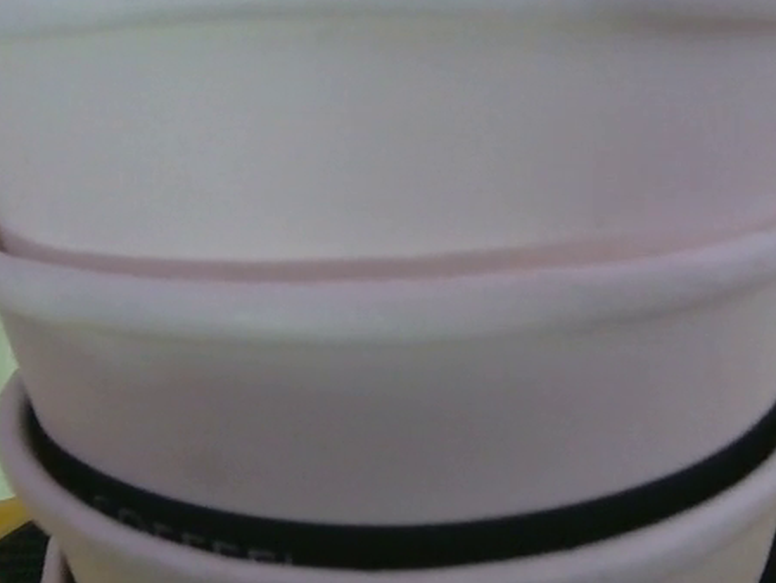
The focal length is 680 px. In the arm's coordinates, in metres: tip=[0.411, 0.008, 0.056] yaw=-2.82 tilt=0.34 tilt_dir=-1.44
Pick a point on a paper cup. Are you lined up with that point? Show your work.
Paper cup: pixel (355, 90)
Spot straight below the gripper: (422, 383)
Gap right in the image ≈ -0.008 m
Gap up in the image ≈ 0.050 m
Image right, in the arm's axes = (cos(yaw), sin(yaw)) = (cos(-2.82), sin(-2.82)) = (-0.949, -0.316)
Image up, in the arm's axes = (-sin(yaw), cos(yaw)) = (0.316, -0.949)
Move = gap right × image right + gap up × image up = -0.008 × (-0.949, -0.316) + 0.050 × (0.316, -0.949) = (0.023, -0.045) m
Goal = tip + move = (0.411, 0.008) + (0.023, -0.045) = (0.434, -0.037) m
Length of the move = √(0.023² + (-0.045)²) = 0.051 m
Lined up (within 0.02 m)? 0.051 ≥ 0.02, so no
